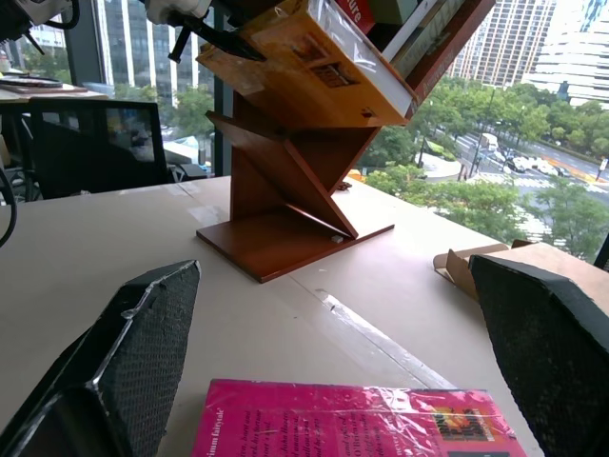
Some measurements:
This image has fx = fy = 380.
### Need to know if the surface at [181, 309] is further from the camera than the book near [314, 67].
No.

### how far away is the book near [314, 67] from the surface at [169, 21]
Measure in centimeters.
Around 14 cm.

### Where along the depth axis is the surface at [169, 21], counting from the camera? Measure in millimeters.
Around 355 mm.

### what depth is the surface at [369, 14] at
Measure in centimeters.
Around 42 cm.

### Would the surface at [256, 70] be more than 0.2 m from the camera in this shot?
Yes.

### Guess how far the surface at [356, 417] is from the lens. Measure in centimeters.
Around 26 cm.

